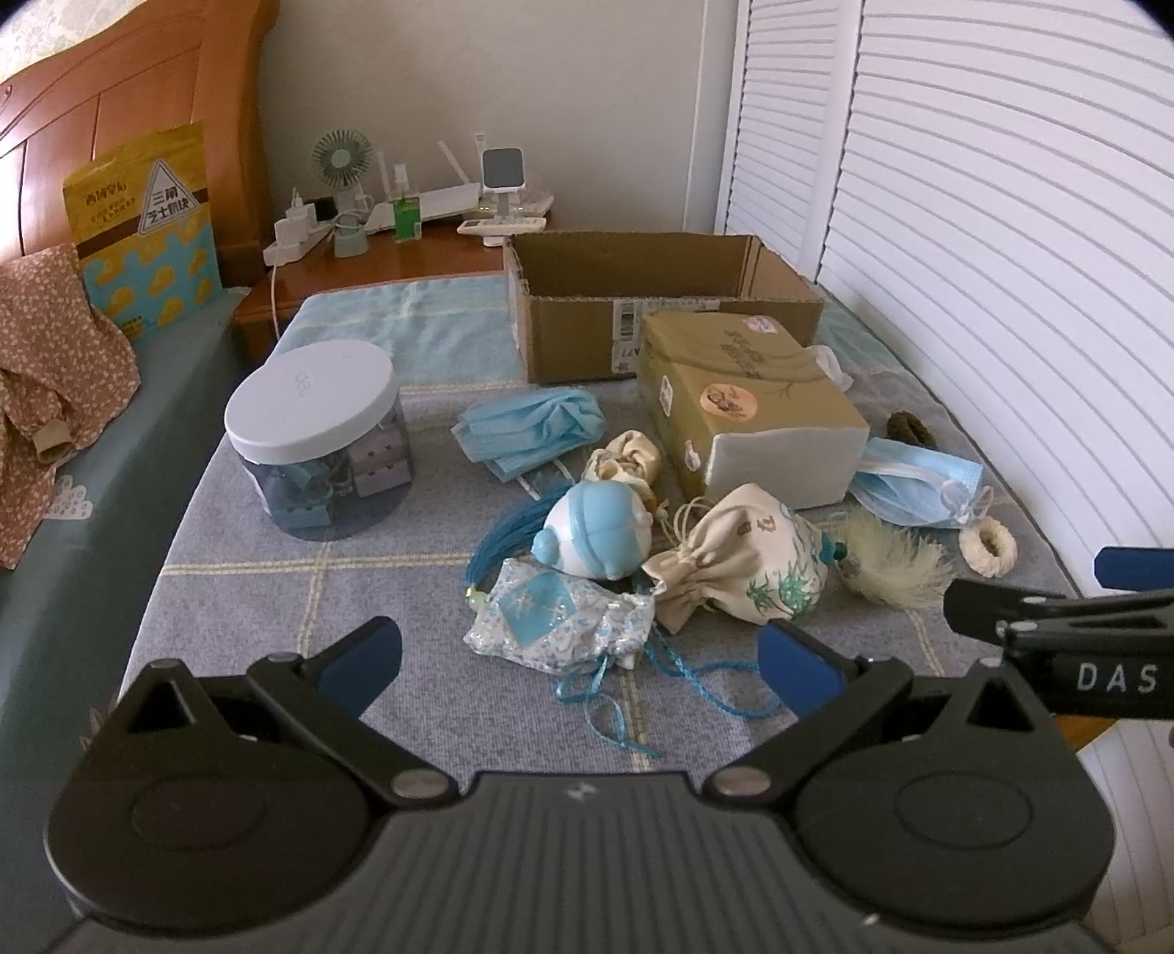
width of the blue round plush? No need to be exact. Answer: 5 cm
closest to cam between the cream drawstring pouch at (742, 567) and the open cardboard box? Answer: The cream drawstring pouch
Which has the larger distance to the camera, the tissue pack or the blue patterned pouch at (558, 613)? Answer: The tissue pack
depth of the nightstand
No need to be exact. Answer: 75 cm
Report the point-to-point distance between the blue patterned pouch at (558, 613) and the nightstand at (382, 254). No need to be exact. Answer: 74 cm
